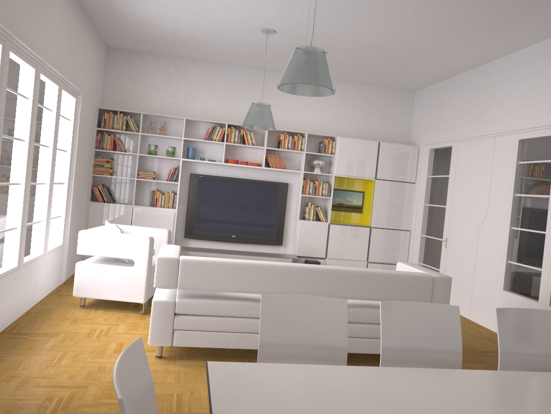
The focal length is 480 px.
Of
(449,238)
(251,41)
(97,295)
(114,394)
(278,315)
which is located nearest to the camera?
(278,315)

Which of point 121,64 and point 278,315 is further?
point 121,64

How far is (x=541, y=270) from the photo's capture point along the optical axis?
5.27 m

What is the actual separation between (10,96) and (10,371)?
87.0 inches

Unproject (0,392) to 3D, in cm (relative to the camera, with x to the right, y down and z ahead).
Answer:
(-178, 126, 308)

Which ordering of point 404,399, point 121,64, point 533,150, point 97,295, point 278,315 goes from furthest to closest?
point 121,64
point 533,150
point 97,295
point 278,315
point 404,399

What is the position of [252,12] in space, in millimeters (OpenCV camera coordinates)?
(-266, -2140, 5549)

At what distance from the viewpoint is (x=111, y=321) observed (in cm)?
480

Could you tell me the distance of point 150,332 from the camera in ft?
12.7

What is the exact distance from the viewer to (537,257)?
17.6 ft

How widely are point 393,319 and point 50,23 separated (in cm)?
432

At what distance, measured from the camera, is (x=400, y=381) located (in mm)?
2015

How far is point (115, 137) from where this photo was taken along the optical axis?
7.46 m

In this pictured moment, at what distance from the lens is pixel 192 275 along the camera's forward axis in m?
3.90

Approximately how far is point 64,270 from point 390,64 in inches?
213

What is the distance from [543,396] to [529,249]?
3.93 metres

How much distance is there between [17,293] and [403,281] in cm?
360

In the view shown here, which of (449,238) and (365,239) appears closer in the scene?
(449,238)

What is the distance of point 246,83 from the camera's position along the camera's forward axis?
812 centimetres

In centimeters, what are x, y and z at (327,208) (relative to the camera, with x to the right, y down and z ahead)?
(90, 19, 820)

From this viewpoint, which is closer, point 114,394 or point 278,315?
point 278,315

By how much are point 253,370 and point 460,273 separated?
18.0ft

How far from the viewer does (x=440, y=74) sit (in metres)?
7.38
